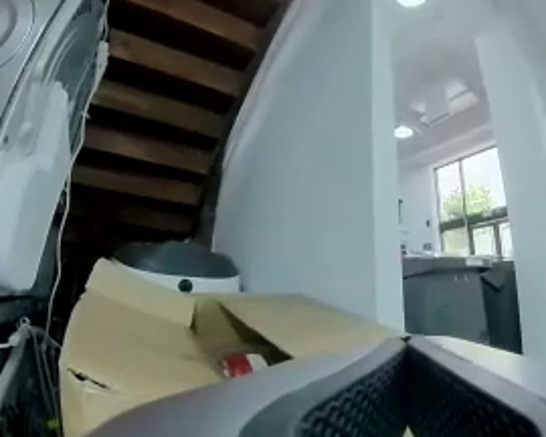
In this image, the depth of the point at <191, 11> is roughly one hundred thirty-seven centimetres.
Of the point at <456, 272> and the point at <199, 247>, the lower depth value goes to the point at <456, 272>.
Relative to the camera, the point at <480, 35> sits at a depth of one hundred thirty-one centimetres.
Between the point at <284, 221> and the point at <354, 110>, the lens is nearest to the point at <354, 110>.
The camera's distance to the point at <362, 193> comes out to eighty-one centimetres.
